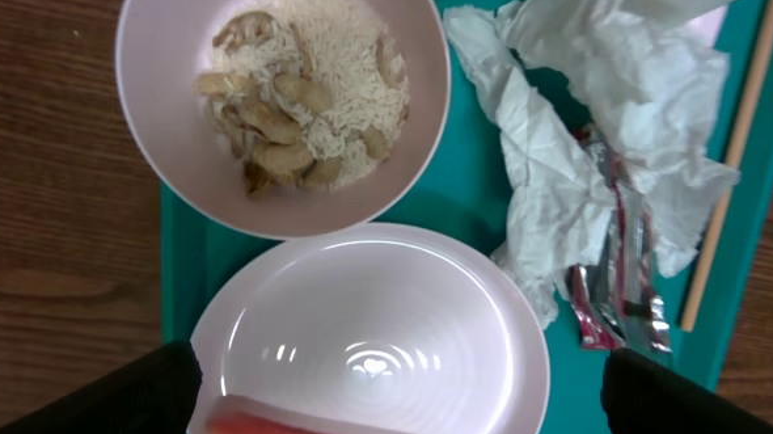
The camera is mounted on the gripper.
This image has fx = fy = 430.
Along the line the hand is pointing, how far ahead of the fingertips does the teal tray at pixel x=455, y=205 lie?
128 mm
Is moving up or moving down in the wrist cam view what aims the gripper at the bowl at pixel x=178, y=9?
up
How far laterally do the gripper fingers have to travel to be aligned with the bowl at pixel x=178, y=9?
left: 83 mm
From the tips of the fingers, how far forward along the approach axis is the bowl at pixel x=178, y=9?
103 mm
Quick one: lateral offset from the jaws to the teal tray?
right: 28 mm
